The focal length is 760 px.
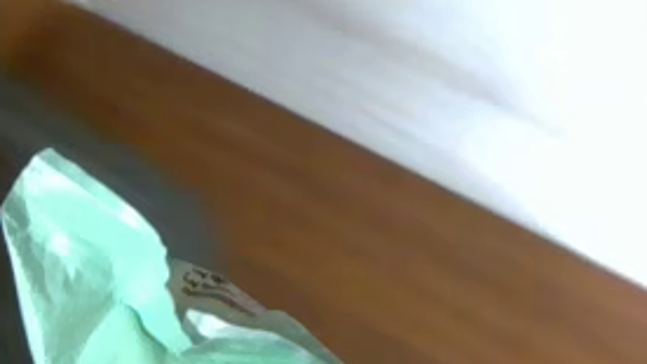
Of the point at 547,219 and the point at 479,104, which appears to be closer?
the point at 479,104

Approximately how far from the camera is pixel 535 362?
608 mm

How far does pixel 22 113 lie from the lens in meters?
0.379

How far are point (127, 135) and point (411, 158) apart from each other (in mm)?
253

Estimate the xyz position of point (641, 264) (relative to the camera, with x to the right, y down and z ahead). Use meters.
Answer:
(0.259, 0.068, 0.639)

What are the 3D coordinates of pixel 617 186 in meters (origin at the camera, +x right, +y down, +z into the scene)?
(0.220, 0.004, 0.590)

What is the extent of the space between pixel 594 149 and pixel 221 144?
30.8 cm

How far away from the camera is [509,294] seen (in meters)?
0.638

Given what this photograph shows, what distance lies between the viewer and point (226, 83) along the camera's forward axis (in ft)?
2.362

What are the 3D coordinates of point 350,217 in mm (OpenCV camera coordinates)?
(22, 31, 658)

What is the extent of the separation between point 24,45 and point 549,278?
523mm

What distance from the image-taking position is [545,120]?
0.578 meters

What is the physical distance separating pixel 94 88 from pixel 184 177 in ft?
0.422

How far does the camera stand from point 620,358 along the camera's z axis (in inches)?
24.43

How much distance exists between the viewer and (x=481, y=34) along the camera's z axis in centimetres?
54.9

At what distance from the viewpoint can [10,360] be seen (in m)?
0.517

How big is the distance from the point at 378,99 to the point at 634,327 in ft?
0.924

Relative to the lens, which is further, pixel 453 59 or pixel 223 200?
pixel 223 200

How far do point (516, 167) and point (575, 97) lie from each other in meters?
0.094

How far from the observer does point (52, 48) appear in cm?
71.7

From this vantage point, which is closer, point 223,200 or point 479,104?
point 479,104
